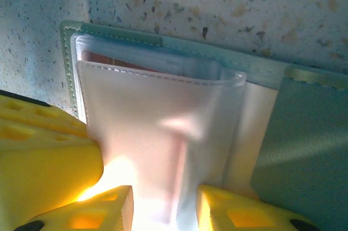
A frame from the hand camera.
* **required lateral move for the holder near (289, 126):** Right
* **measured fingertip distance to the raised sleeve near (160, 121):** 3.3 centimetres
